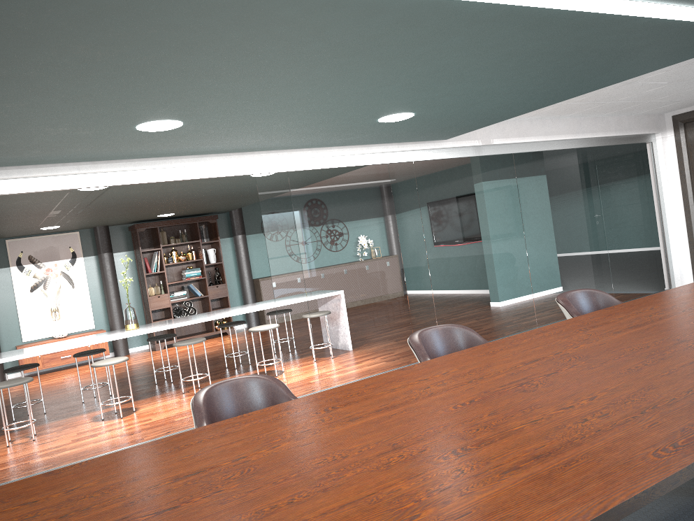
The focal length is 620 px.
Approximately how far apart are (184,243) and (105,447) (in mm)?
5643

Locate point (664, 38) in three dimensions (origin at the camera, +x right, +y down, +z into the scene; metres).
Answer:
(1.60, -1.12, 3.12)

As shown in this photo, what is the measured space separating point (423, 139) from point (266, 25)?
345 cm

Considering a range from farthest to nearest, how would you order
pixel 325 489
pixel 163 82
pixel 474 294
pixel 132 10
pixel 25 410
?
1. pixel 25 410
2. pixel 474 294
3. pixel 163 82
4. pixel 132 10
5. pixel 325 489

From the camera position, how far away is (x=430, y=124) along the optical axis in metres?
4.66

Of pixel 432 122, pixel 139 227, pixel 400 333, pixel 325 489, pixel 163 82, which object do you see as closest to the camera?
pixel 325 489

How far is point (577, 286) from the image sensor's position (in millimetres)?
6657

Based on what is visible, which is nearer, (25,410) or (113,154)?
(113,154)

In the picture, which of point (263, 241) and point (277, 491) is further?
point (263, 241)

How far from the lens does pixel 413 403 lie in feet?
6.69

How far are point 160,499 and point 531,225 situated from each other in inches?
214

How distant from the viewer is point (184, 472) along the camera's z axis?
5.61 ft

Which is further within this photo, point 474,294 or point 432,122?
point 474,294

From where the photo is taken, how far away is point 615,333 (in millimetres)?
2630

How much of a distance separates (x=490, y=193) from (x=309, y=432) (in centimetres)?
459

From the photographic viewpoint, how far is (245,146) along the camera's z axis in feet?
14.5

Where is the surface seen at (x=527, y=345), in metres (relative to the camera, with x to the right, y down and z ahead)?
(0.78, 0.36, 2.67)

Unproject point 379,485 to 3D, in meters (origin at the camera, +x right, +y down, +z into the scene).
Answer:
(0.08, 0.51, 1.42)

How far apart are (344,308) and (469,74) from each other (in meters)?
2.45

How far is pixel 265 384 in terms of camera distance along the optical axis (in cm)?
262

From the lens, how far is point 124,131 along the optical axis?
3378mm

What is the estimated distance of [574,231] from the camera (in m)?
6.67

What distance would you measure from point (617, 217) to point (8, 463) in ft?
21.1
